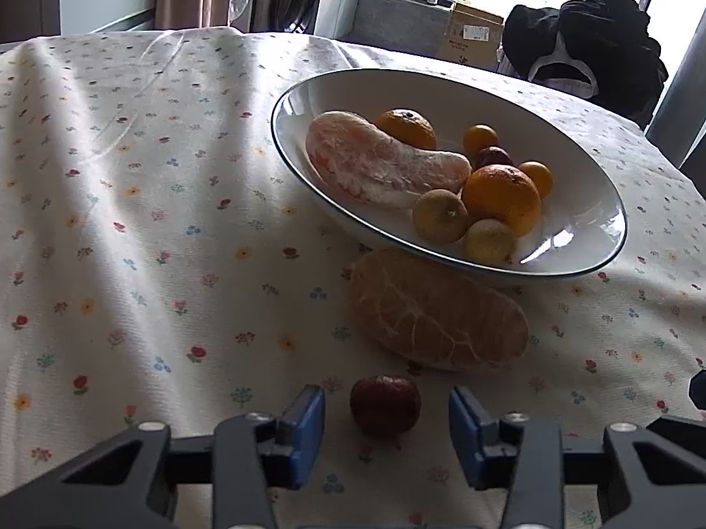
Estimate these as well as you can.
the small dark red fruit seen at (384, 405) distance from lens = 0.16 meters
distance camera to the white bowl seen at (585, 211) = 0.28 meters
